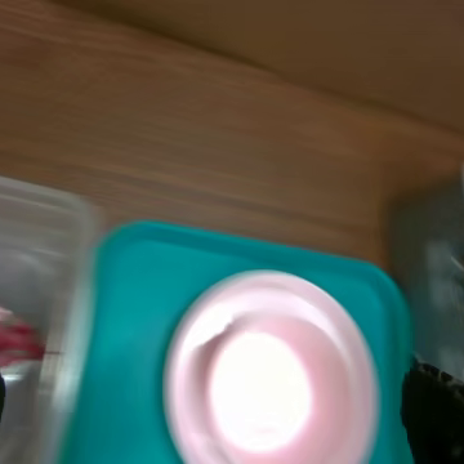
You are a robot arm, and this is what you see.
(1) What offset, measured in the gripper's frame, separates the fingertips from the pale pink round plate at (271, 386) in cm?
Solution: 5.6 right, 19.7 down, 18.7 forward
